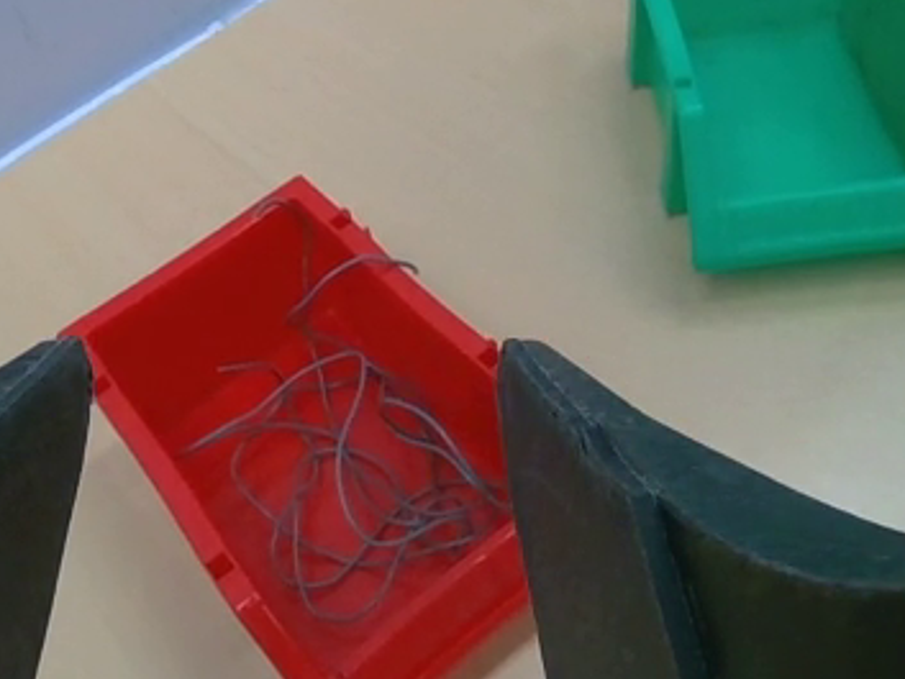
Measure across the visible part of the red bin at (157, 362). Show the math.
True size ≈ 18.2 cm
Edge pixels: (205, 238), (478, 651)
Size in pixels = √((478 − 205)² + (651 − 238)²) = 495 px
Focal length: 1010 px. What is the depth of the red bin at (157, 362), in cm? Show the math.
Distance = focal length × true size / size in pixels = 1010 × 18.2 / 495 = 37.1 cm
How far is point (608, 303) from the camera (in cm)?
44.1
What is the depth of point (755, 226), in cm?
39.9
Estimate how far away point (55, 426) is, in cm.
13.1
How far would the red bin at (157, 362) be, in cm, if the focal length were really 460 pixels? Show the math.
Distance = focal length × true size / size in pixels = 460 × 18.2 / 495 = 16.9 cm
